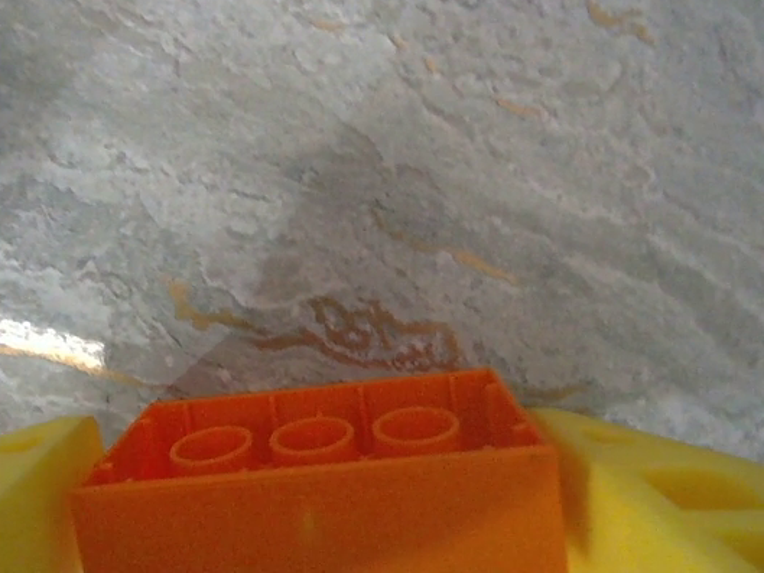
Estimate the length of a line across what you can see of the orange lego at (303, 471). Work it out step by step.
Actual size ~ 6.3 cm
Edge pixels: (94, 471), (558, 471)
Size in pixels = 558 - 94 = 464 px
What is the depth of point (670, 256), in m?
0.10
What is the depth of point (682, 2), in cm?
9.2
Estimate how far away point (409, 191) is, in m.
0.10
